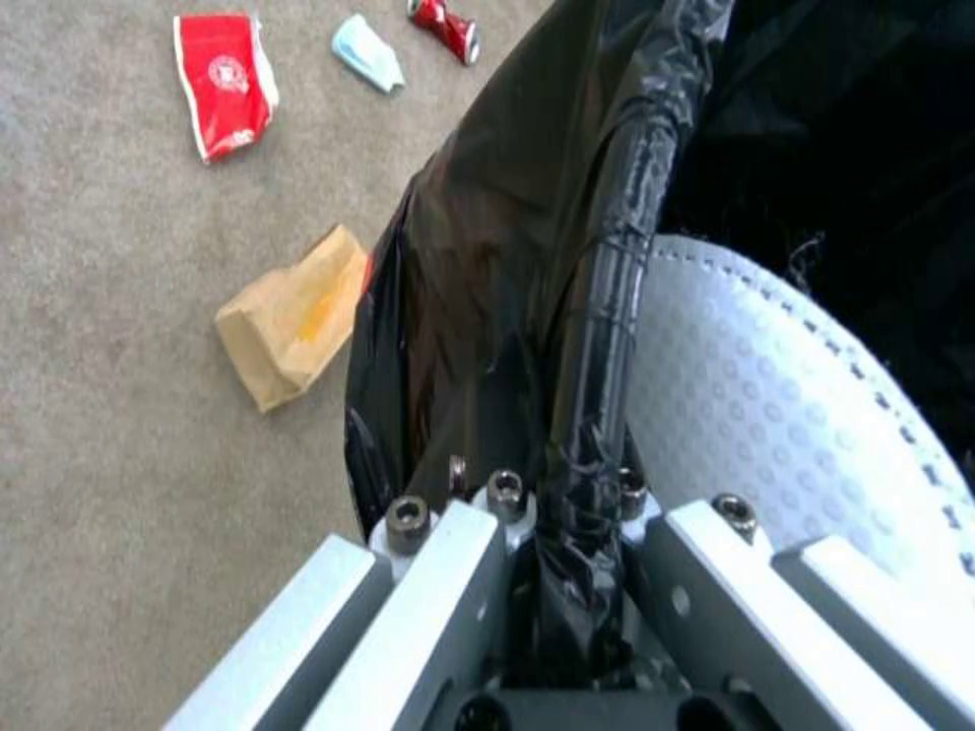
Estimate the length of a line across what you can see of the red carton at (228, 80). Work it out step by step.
Real size ≈ 9.9 cm
Opposite edges: (185, 91), (271, 70)
Apparent size = √((271 - 185)² + (91 - 70)²) = 89 px
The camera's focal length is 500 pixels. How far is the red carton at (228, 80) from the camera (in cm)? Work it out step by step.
Depth = focal length · real size / apparent size = 500 · 9.9 / 89 = 55.6 cm
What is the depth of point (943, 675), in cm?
6.0
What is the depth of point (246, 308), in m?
0.467
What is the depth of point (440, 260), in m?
0.119
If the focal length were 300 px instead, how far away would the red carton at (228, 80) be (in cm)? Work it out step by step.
Depth = focal length · real size / apparent size = 300 · 9.9 / 89 = 33.4 cm
